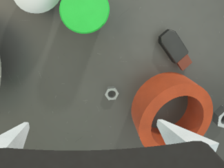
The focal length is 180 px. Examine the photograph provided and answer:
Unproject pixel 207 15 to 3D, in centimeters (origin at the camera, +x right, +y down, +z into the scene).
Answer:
(13.8, -9.6, 22.4)

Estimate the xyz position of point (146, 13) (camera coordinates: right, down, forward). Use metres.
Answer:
(0.045, -0.089, 0.215)

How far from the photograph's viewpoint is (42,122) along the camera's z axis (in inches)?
9.83

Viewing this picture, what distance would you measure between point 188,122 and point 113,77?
132mm

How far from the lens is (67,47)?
0.219 meters

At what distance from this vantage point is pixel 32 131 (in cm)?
25.3

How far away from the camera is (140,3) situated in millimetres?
211

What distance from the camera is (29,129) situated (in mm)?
252

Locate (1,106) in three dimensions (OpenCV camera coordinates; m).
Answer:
(-0.164, 0.034, 0.234)

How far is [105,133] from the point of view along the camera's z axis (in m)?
0.267

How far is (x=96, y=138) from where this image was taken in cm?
26.8

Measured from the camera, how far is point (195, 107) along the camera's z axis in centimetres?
23.9

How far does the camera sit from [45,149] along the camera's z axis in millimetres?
267
